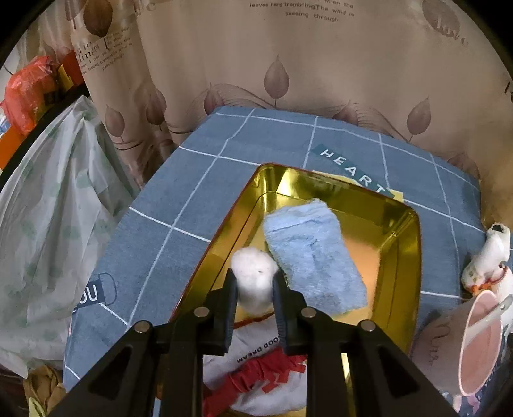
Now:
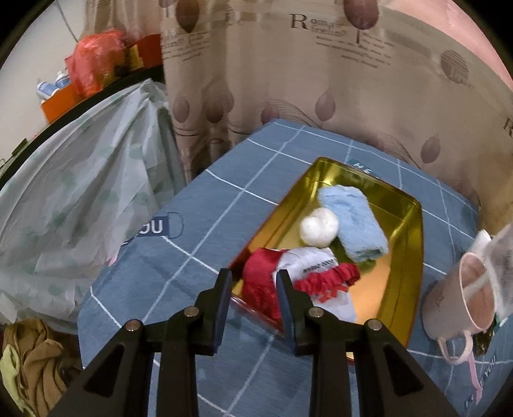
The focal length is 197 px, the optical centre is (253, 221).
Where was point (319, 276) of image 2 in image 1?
[261, 362]
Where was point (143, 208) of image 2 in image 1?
[105, 236]
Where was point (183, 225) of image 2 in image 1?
[116, 287]
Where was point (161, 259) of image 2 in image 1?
[105, 329]
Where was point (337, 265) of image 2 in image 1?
hidden
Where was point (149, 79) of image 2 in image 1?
[82, 96]
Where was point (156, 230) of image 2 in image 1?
[93, 297]
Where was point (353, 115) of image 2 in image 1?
[314, 86]
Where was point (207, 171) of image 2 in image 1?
[131, 208]
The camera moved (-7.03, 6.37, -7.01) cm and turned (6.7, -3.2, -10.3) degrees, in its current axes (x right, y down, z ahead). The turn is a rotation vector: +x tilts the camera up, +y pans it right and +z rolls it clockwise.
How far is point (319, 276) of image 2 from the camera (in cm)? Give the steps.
In image 1: (261, 362)
Lens distortion: too large to triangulate
Depth by eye ~ 17.5 cm
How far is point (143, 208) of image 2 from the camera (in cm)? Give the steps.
In image 1: (105, 236)
Lens distortion: too large to triangulate
Depth by eye ~ 57.1 cm
